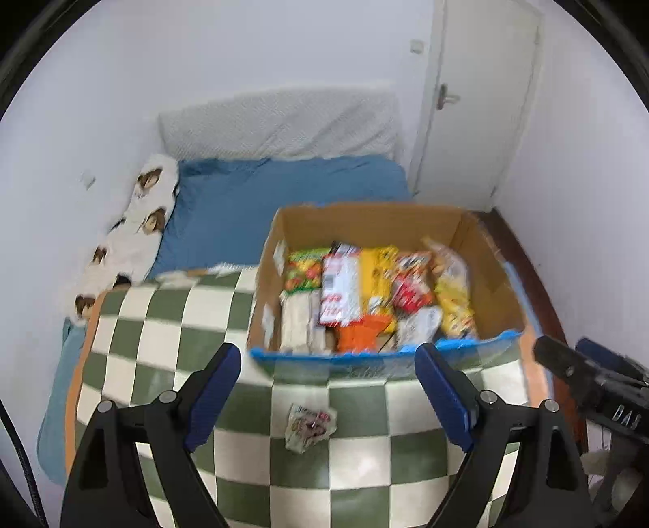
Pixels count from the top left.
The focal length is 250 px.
What's the range from the camera to point (388, 474), in centimeters?
About 23.5 cm.
Between point (190, 98) and point (403, 307), what's closest to the camera?
Point (403, 307).
From the camera's point of view, is point (294, 119) or point (475, 373) farther away?
Point (294, 119).
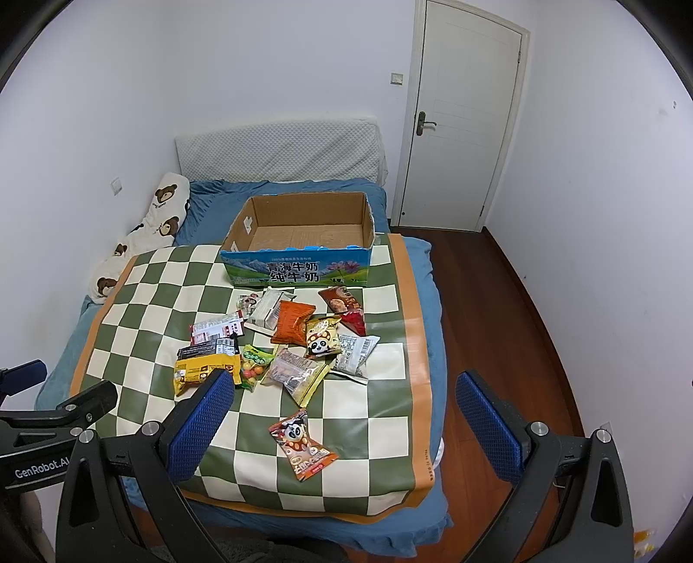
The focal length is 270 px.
What's the range from the camera to point (195, 165), in centimeters?
About 162.1 cm.
Between point (365, 95) and point (430, 365), what's closest to the camera?
Point (430, 365).
From the camera's point of view, is point (125, 347) or point (494, 441) farther away?
Point (125, 347).
